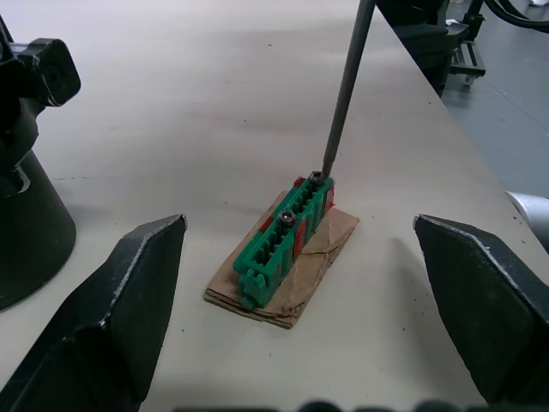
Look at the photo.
checking depth order, the point at (278, 63) or the point at (261, 380) nearer the camera? the point at (261, 380)
Under 0.2 meters from the camera, the green-topped block @ (286, 232)? Reply YES or NO. YES
Find the depth of the point at (337, 133). [m] 0.09 meters
What distance is the point at (260, 380) from the camera at in m? 0.08 meters
Of the two, the point at (111, 230) and the point at (458, 364), which is closest to the camera? the point at (458, 364)
Using depth, how far is the point at (278, 63) from the green-topped block @ (286, 232) in m? 0.16 meters
